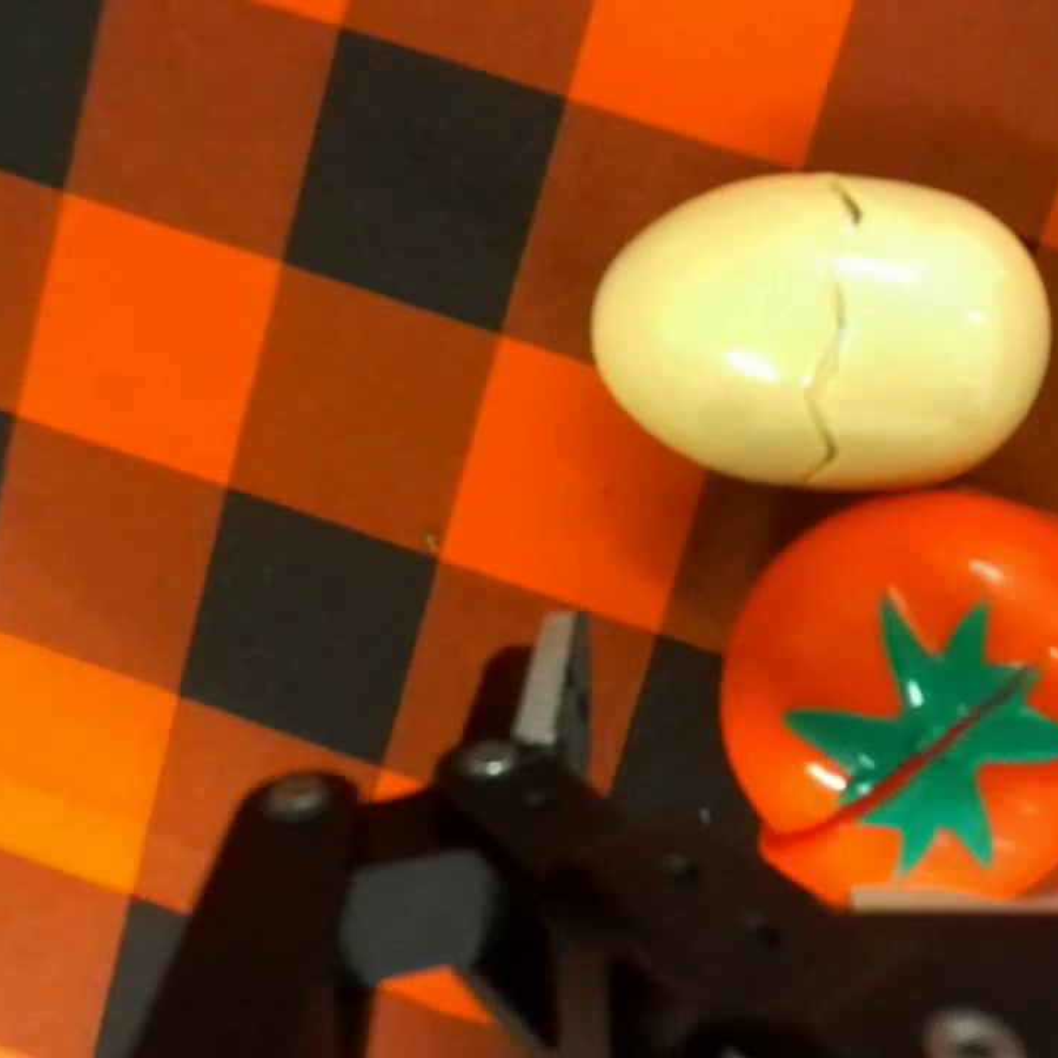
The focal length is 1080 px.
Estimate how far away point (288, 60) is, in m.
0.180
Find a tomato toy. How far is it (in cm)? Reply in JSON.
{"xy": [926, 697], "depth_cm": 14.4}
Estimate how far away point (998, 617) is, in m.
0.143
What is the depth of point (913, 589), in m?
0.145
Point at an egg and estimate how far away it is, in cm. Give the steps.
Location: (823, 331)
Opposite edges: (589, 331), (1051, 331)
Apparent span = 1051 - 589 = 462 px
True span ≈ 6.3 cm
Distance from the camera = focal length × true span / apparent span = 1080 × 6.3 / 462 = 14.7 cm
